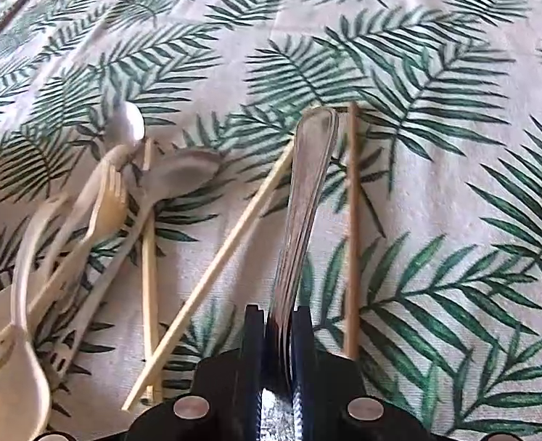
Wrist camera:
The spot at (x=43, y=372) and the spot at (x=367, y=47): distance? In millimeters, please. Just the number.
280
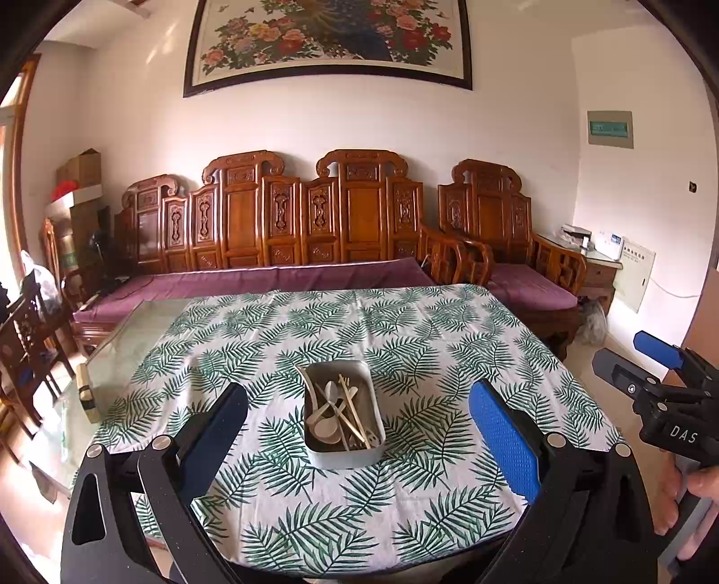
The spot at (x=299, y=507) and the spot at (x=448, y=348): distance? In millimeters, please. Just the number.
500
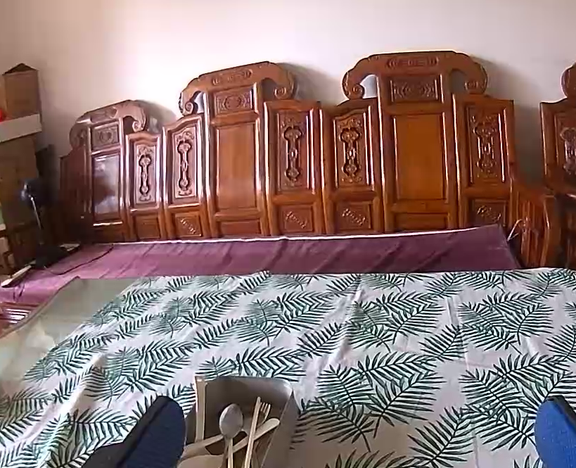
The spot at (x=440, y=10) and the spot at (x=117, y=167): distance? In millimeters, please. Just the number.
1547
